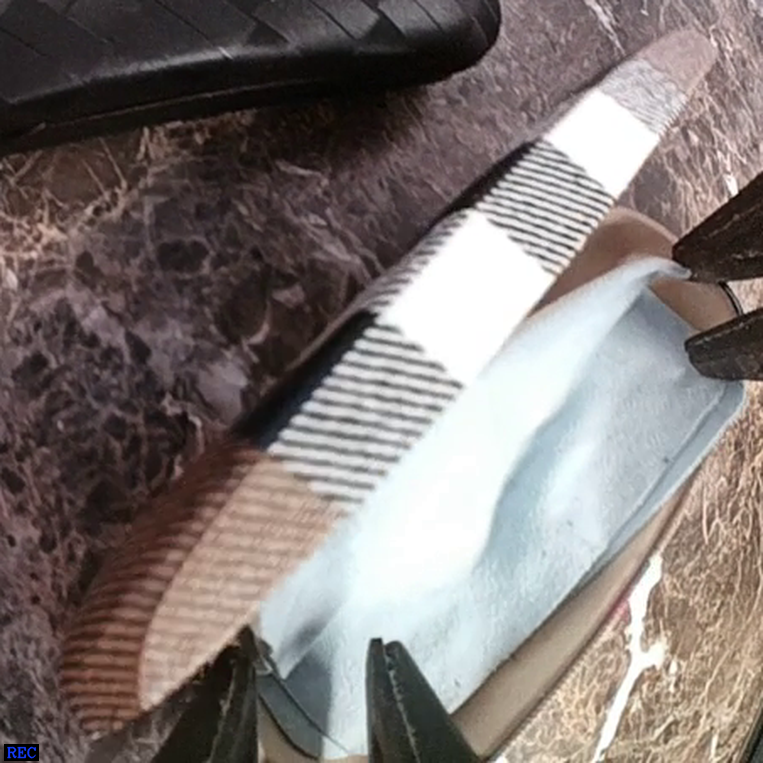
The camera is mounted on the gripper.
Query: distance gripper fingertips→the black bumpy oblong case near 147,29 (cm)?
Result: Approximately 11.8 centimeters
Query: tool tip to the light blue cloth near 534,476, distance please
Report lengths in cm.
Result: Approximately 6.1 centimeters
